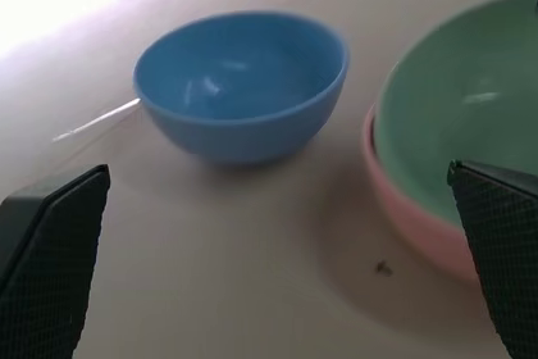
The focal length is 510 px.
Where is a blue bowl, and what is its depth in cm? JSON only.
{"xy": [238, 87], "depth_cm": 35.1}
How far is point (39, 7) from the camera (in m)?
0.58
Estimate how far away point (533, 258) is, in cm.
7.4
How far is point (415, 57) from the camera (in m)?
0.27
